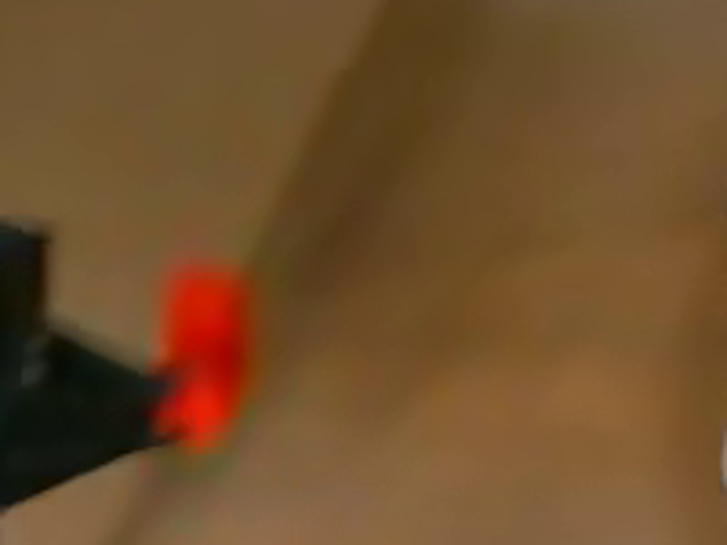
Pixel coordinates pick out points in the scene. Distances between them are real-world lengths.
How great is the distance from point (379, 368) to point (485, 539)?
19.0 cm

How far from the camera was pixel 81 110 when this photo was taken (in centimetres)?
100.4

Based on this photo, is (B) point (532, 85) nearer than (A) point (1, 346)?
No

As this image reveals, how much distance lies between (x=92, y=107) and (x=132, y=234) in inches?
4.48

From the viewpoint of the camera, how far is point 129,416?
0.39 m

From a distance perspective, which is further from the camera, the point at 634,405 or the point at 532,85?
the point at 532,85

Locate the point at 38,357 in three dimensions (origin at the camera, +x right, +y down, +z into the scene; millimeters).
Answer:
(-109, 29, 396)

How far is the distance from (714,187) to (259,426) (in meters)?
0.40

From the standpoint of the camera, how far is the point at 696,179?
0.44 metres

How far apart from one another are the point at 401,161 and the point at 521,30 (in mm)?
127

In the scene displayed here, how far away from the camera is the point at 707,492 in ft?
1.13

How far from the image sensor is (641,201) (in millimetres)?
464

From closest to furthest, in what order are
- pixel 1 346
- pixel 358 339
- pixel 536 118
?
1. pixel 1 346
2. pixel 536 118
3. pixel 358 339

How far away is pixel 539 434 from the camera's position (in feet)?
1.46

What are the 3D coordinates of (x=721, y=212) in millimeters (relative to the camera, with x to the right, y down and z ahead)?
(125, -21, 411)

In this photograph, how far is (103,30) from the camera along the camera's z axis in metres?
1.02

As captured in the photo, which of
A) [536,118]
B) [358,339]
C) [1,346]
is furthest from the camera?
[358,339]

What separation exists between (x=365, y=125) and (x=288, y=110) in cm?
19.6

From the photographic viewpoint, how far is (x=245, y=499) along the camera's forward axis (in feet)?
2.33

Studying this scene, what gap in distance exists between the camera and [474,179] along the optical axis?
0.64 meters

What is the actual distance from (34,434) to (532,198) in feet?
0.89

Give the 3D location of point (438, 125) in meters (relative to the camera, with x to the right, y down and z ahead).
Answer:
(0.047, -0.092, 0.737)
